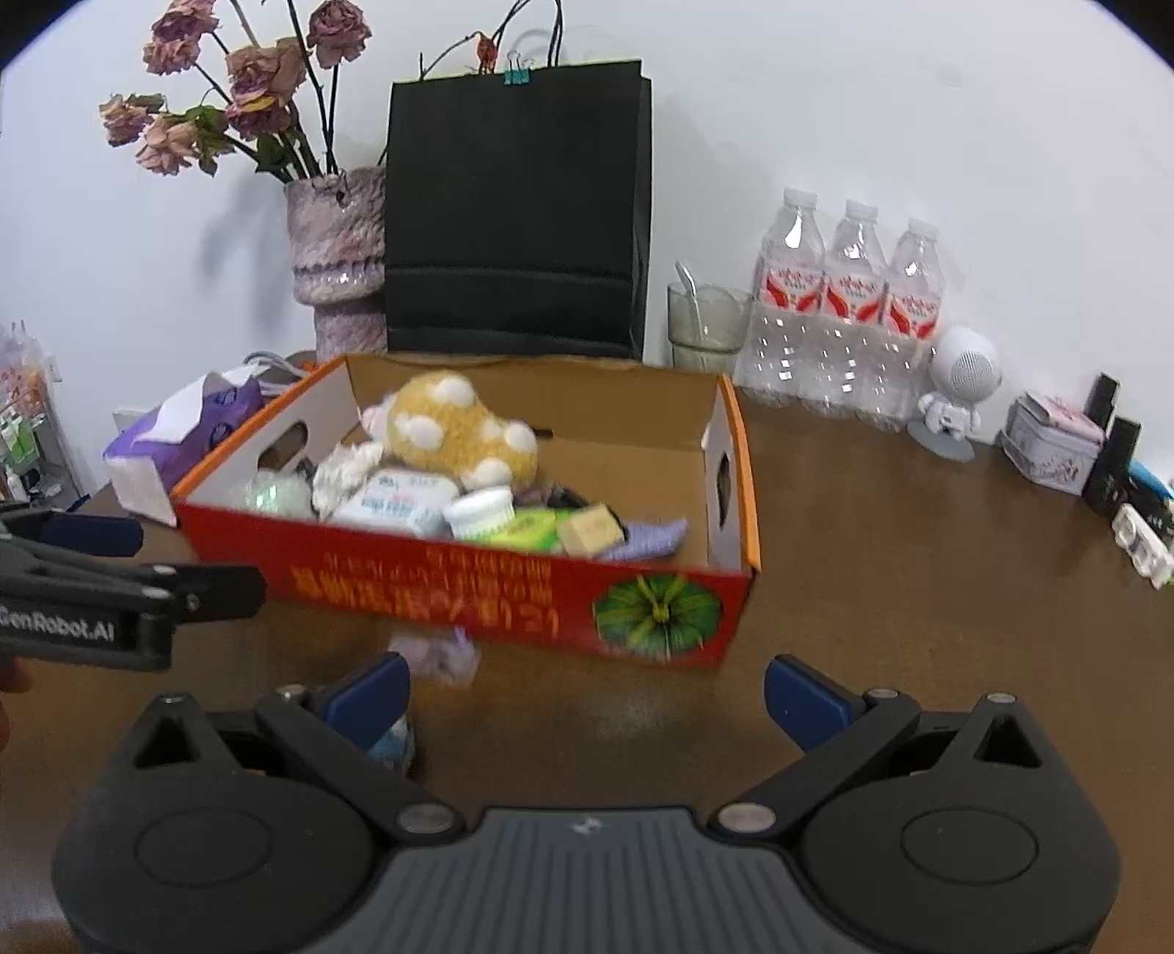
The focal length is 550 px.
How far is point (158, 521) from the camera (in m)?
0.350
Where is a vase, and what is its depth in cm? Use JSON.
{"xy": [336, 213], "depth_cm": 45.1}
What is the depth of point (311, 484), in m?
0.323
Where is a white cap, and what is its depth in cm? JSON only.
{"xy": [853, 210], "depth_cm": 40.7}
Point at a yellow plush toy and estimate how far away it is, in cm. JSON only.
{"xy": [434, 422], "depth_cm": 30.7}
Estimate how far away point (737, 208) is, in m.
0.469
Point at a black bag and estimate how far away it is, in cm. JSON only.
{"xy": [519, 194], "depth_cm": 41.6}
